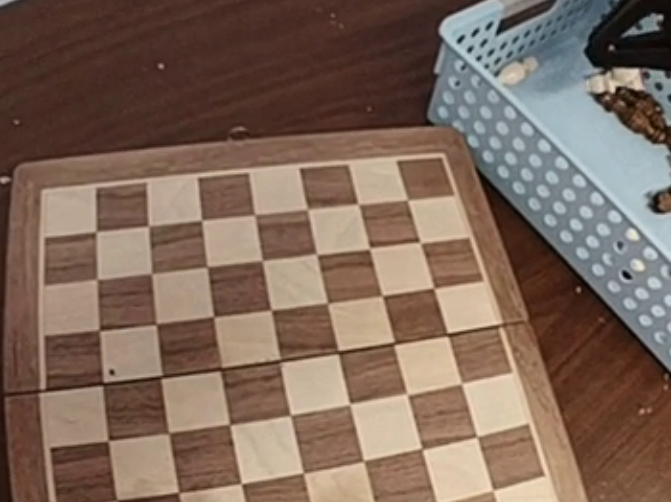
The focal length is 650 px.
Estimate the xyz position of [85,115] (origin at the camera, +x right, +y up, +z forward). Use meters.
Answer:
(-0.173, 0.091, 0.416)

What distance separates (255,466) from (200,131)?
22.6cm

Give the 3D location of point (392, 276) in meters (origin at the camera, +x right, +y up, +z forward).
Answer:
(0.032, -0.014, 0.360)

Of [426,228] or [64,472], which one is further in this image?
[426,228]

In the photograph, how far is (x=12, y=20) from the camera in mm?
452

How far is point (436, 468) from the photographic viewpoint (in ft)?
1.020

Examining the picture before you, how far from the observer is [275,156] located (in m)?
0.390

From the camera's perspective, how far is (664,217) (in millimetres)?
438

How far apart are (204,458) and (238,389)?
39 mm

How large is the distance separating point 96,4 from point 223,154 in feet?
0.668

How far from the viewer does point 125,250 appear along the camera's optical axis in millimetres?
347

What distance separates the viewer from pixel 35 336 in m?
0.315

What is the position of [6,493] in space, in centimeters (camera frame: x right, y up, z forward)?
(-17.6, -12.6, 29.7)

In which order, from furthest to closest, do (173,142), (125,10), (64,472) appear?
(125,10) → (173,142) → (64,472)

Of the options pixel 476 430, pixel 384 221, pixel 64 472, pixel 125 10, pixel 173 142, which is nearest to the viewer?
pixel 64 472

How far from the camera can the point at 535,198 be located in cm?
39.5

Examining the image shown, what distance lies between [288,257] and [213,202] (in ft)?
0.183

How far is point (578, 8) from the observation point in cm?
48.7

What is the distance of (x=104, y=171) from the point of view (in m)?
0.369

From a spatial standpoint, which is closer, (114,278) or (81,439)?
(81,439)

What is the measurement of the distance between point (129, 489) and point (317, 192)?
197 millimetres

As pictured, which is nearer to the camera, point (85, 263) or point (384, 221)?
point (85, 263)

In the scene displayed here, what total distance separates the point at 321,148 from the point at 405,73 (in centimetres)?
12.0
